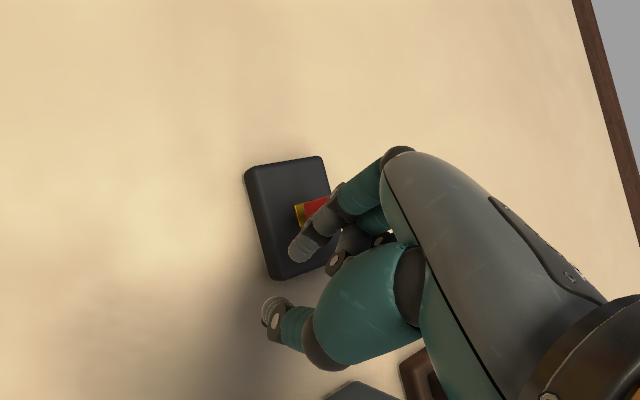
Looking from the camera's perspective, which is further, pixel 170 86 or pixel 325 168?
pixel 325 168

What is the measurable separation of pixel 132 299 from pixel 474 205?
19.2 cm

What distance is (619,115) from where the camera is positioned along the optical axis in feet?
10.652

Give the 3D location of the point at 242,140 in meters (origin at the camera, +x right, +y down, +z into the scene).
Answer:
(-0.055, -0.043, 0.256)

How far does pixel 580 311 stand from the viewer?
2.88 inches

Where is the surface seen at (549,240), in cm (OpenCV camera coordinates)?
(29.5, 5.2, 45.9)

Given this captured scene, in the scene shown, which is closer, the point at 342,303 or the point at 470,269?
the point at 470,269

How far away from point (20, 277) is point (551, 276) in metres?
0.228

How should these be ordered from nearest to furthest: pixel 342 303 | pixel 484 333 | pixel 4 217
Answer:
pixel 484 333, pixel 342 303, pixel 4 217

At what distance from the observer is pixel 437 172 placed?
11.6cm

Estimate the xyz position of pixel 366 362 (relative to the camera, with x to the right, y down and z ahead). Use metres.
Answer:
(0.037, 0.129, 0.283)

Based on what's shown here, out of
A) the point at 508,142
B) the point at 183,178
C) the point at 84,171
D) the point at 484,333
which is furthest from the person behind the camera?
the point at 508,142

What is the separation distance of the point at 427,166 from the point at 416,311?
0.050 m

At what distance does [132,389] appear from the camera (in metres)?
0.199

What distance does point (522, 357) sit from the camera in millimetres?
67

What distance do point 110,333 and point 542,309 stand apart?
210mm

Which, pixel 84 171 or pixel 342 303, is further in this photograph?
pixel 84 171

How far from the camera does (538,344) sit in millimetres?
67

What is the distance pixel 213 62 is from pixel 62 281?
16.6cm

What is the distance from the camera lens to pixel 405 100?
35.5 cm

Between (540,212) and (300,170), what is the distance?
0.361 m

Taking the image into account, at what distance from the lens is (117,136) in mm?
214

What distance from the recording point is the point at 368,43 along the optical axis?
33.9 cm
